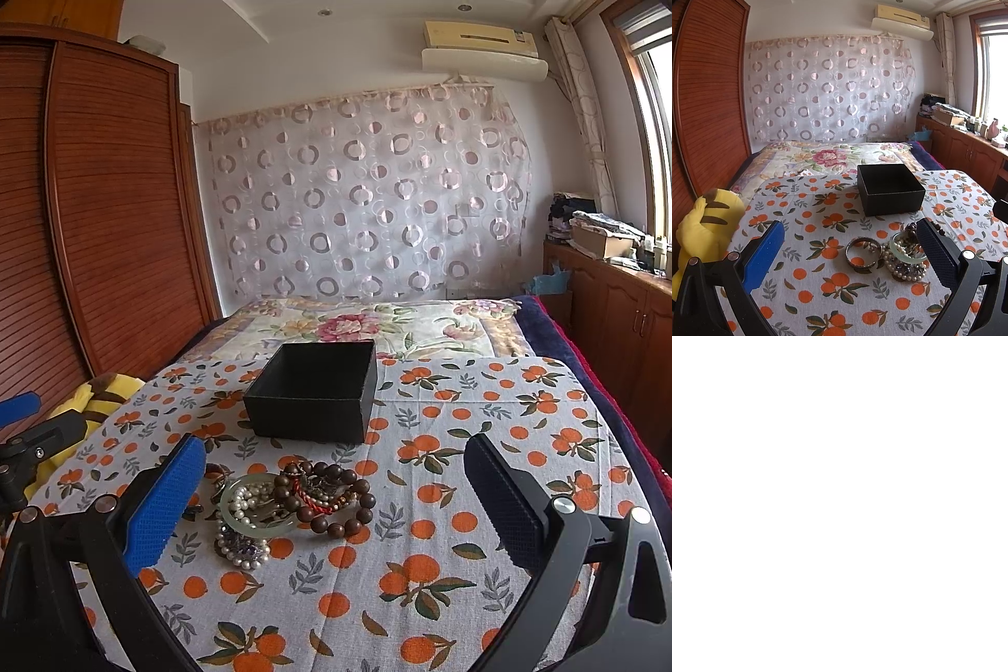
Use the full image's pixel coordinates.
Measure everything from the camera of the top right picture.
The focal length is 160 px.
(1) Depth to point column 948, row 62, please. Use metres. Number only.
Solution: 1.48
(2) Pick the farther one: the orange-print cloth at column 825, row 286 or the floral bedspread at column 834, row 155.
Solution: floral bedspread
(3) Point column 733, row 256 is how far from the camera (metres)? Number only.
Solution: 0.06
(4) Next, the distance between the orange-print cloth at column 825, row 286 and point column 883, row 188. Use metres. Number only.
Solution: 0.27
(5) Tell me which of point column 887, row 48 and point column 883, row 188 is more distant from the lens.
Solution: point column 887, row 48
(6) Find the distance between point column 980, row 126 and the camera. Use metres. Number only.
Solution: 1.29
